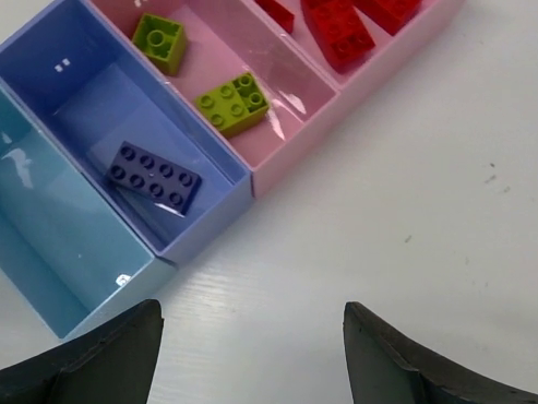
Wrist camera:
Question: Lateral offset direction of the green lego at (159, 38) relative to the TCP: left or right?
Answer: left

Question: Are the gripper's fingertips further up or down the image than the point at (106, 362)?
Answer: up

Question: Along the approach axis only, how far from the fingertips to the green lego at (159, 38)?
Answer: 9.9in

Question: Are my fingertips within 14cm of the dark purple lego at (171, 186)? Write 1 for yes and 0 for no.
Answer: 0

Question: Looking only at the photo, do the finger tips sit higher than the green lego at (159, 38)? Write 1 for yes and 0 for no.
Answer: 0

